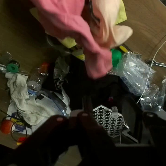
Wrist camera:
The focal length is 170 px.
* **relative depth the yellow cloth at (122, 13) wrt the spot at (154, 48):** -10.7 cm
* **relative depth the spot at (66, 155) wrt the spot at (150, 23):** 55.8 cm
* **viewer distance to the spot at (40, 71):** 73.7 cm
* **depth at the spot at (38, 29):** 64.6 cm
